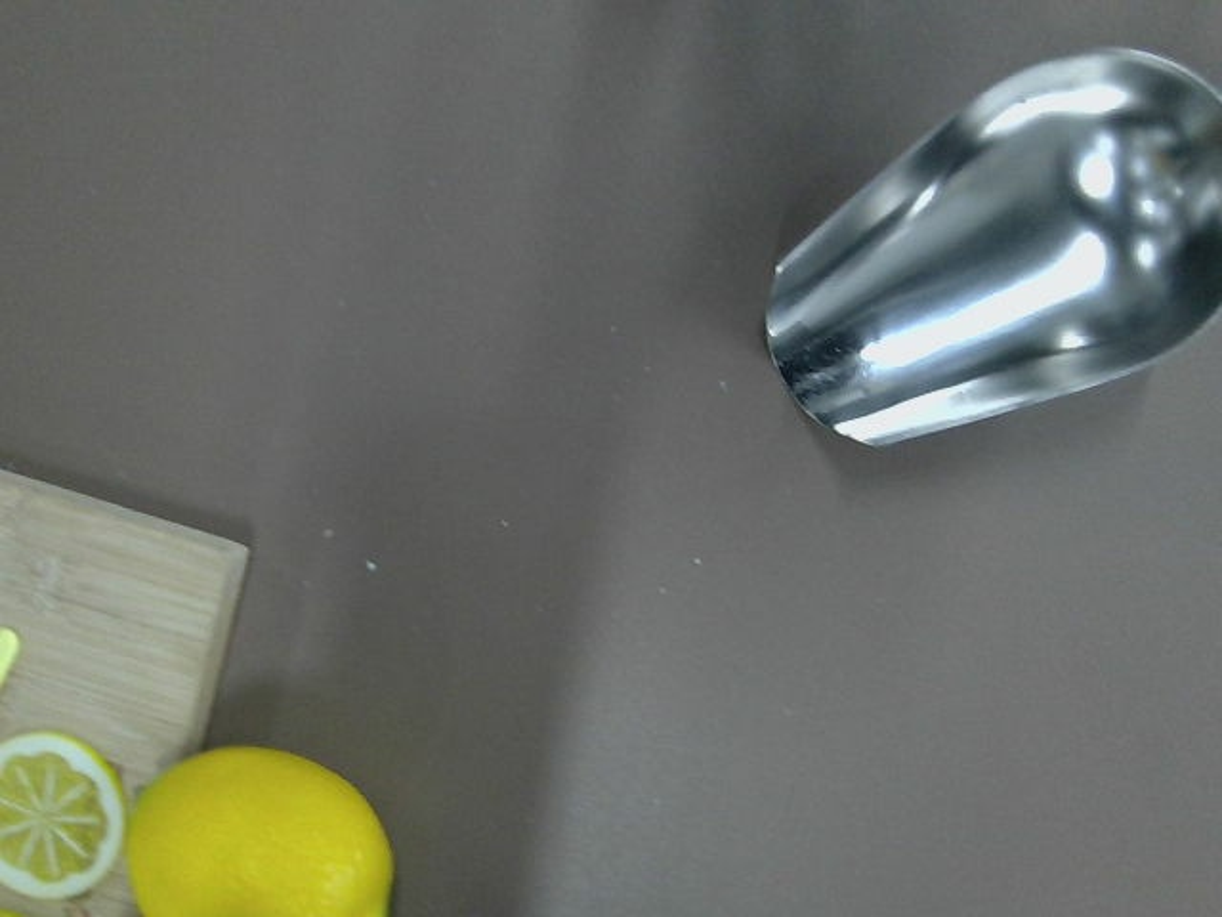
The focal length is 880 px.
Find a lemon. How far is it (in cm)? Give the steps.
Location: (243, 831)
Edges: (130, 831), (384, 831)
Size in the image = 384 − 130 = 254 px
Real size ≈ 7.8 cm
Distance from the camera = focal length × real size / size in the image = 880 × 7.8 / 254 = 27.0 cm
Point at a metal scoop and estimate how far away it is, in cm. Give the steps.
Location: (1033, 253)
Edges: (962, 113), (1046, 397)
Size in the image = √((1046 − 962)² + (397 − 113)²) = 296 px
Real size ≈ 9.4 cm
Distance from the camera = focal length × real size / size in the image = 880 × 9.4 / 296 = 27.9 cm
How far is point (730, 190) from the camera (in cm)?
31.4
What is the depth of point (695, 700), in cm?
31.7
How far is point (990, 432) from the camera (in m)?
0.310
